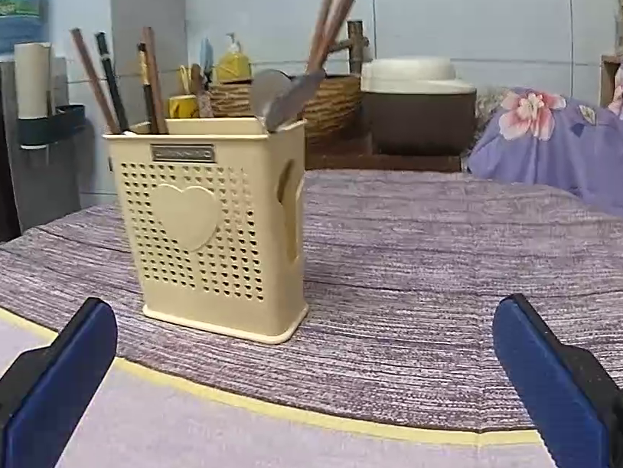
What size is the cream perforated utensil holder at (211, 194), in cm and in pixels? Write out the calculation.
Physical span: about 16.8 cm
Edges: (204, 119), (207, 329)
Apparent span = sqrt((207 - 204)^2 + (329 - 119)^2) = 210 px
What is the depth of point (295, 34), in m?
1.36
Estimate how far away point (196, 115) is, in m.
1.32
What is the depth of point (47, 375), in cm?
7.3
